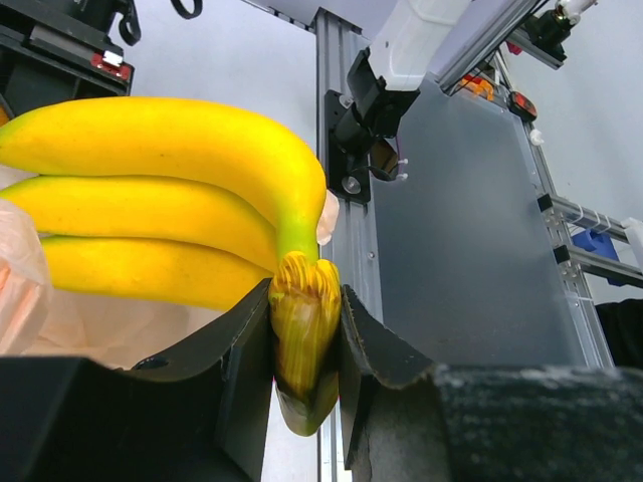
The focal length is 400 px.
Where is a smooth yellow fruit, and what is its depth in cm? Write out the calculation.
Location: (122, 206)
Opposite edges: (137, 237), (147, 177)
Apparent span = √((147 - 137)² + (237 - 177)²) = 61 px
Actual span ≈ 2.8 cm
Depth = focal length · actual span / apparent span = 400 · 2.8 / 61 = 18.4 cm
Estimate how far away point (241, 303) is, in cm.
11.7
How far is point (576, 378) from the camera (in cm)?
3.2
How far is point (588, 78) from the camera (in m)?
2.252
